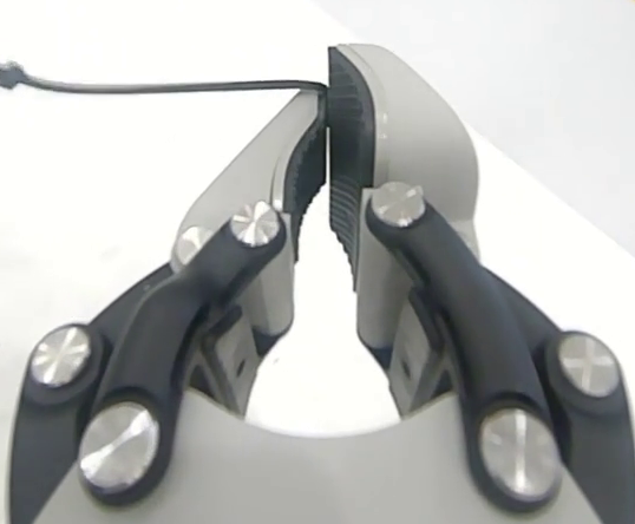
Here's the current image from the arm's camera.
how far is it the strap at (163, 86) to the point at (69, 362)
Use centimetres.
41.4 centimetres
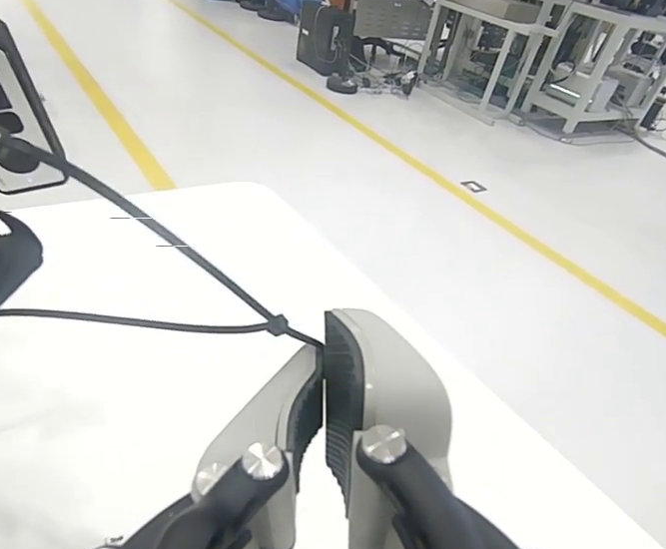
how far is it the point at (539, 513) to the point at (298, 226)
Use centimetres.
49.4 centimetres
